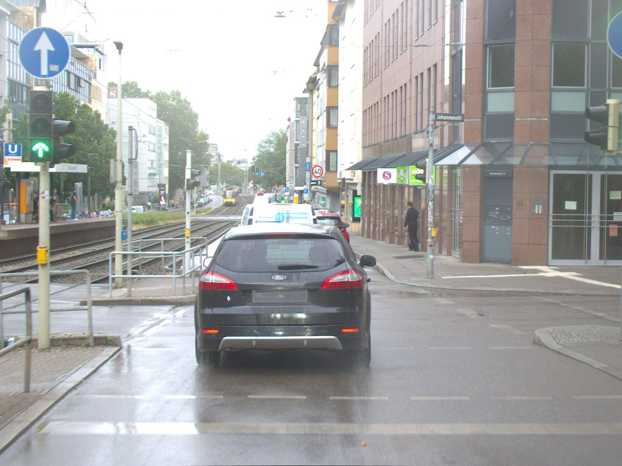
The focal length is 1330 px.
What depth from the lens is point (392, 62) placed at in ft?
205

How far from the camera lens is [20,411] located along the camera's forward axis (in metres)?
10.4

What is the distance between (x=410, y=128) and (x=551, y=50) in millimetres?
19273

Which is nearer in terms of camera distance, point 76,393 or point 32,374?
point 76,393

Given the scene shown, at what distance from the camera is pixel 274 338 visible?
12.6 m

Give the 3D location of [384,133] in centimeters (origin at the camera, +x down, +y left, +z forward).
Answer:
(-492, -366, 6617)

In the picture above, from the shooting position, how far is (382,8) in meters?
69.4

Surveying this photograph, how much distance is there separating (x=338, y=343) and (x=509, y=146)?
77.7ft

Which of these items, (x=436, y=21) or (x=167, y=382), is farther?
(x=436, y=21)

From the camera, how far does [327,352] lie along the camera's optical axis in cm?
1266

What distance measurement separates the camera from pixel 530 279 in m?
30.0

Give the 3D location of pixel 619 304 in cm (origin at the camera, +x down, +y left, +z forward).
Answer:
(119, -512, 2223)

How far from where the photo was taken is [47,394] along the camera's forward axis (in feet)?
37.3

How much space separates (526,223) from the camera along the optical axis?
34996 mm

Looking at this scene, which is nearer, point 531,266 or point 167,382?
point 167,382

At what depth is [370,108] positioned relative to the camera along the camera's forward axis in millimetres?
77116

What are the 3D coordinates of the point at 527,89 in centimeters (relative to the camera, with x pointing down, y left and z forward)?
(-372, -566, 3491)

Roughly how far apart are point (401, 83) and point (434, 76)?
11.0 meters

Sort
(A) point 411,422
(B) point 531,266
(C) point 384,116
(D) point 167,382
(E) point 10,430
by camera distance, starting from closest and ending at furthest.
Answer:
(E) point 10,430 → (A) point 411,422 → (D) point 167,382 → (B) point 531,266 → (C) point 384,116

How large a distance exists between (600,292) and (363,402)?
13556 mm

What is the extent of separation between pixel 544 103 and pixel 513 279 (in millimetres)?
6536

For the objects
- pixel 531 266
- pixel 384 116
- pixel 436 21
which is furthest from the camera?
pixel 384 116

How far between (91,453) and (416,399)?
3574 millimetres
